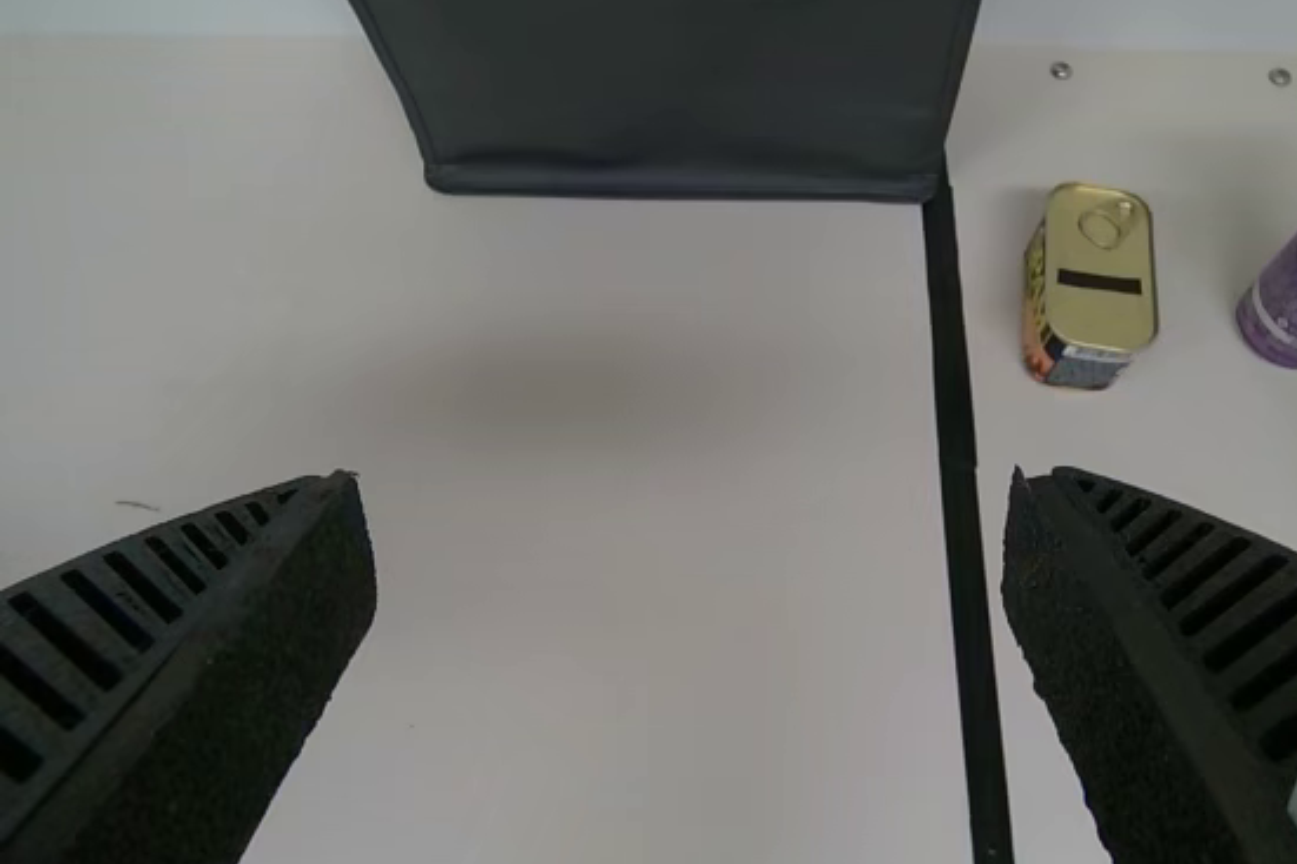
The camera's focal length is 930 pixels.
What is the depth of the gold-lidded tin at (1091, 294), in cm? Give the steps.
True size ≈ 10.6 cm
Edges: (1091, 187), (1091, 387)
Apparent size = 387 − 187 = 200 px
Distance = focal length × true size ÷ apparent size = 930 × 10.6 ÷ 200 = 49.3 cm
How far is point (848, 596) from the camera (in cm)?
44.0
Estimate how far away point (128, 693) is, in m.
0.07
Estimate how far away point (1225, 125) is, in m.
0.57
